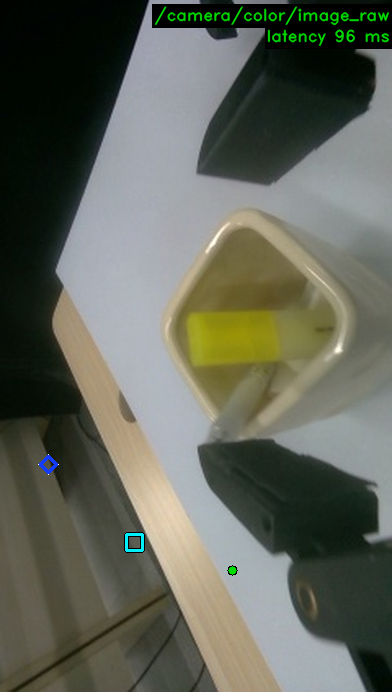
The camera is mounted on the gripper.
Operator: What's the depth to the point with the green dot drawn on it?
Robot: About 11.2 in.
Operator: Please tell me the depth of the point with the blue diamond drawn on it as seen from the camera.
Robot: About 62.5 in.
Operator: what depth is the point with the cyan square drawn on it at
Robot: About 60.3 in.
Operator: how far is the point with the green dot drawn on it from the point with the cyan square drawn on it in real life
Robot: About 57.0 in.
